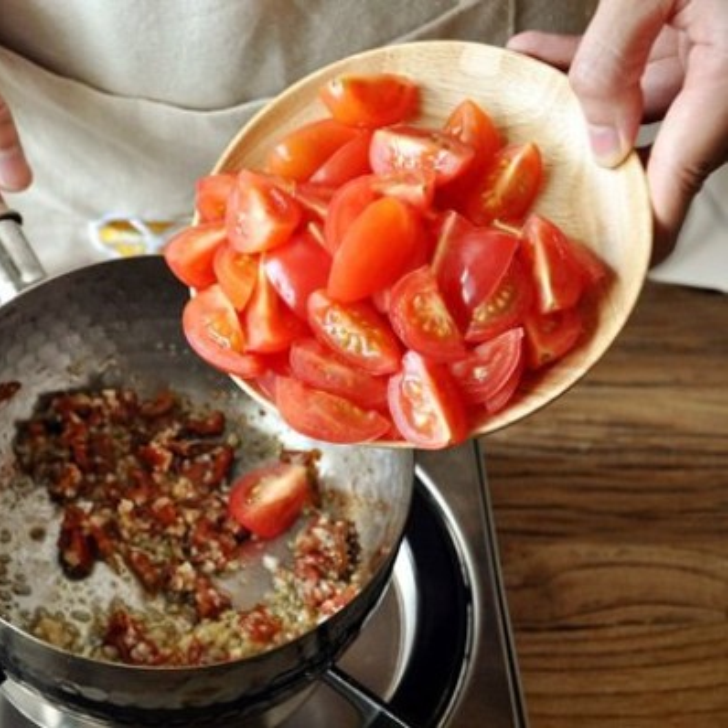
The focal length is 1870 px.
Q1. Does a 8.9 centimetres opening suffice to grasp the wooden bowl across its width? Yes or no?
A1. no

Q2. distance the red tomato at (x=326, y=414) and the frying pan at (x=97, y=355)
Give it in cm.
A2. approx. 15.9 centimetres

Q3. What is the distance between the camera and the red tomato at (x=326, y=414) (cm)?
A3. approx. 61.8 centimetres

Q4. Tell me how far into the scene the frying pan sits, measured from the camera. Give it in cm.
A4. approx. 75.4 centimetres

